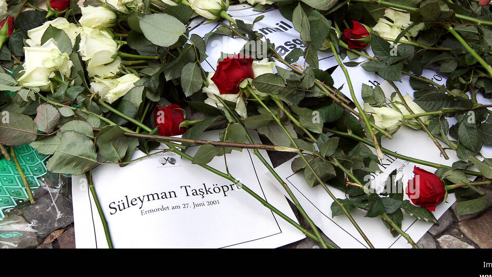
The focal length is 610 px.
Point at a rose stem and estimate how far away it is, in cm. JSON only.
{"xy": [312, 169], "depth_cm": 90.2}
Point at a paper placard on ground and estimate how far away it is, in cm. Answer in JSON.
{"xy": [182, 204], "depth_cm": 93.7}
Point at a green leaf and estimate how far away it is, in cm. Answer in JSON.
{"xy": [73, 155], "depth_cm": 90.5}
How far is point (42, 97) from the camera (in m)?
0.958
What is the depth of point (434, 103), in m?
1.001
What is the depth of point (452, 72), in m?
1.056
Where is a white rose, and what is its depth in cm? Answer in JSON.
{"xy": [44, 65], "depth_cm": 96.0}
